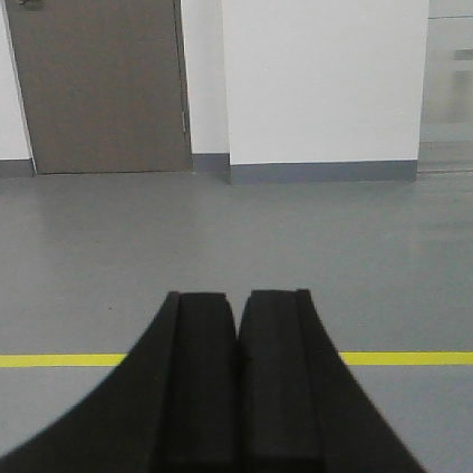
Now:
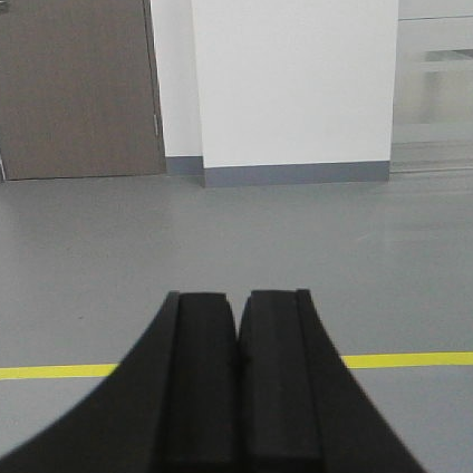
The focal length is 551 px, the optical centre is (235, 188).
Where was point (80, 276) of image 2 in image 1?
[109, 268]
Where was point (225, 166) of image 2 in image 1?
[251, 163]
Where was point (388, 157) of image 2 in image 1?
[416, 157]
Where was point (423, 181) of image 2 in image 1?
[451, 181]
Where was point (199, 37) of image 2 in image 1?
[227, 35]
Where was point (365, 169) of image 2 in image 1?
[392, 168]
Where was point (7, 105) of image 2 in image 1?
[39, 101]
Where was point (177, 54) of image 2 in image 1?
[206, 52]
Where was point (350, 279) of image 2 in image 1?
[375, 277]
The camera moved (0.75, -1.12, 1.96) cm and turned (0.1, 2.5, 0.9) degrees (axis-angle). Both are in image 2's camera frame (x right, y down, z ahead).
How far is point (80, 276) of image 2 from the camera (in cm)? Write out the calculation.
Match in image 1: (109, 268)
Lens distortion: small
Corrected for the turn = (109, 268) rotated by (-0.1, -2.5, -0.9) degrees = (85, 272)
Parallax in x = 85 - 80 = 5 px, too small to triangulate
Depth: about 206.8 cm
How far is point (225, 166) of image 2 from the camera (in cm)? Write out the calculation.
Match in image 1: (251, 163)
Lens distortion: small
Corrected for the turn = (251, 163) rotated by (-0.1, -2.5, -0.9) degrees = (227, 164)
Parallax in x = 227 - 225 = 2 px, too small to triangulate
Depth: about 285.7 cm
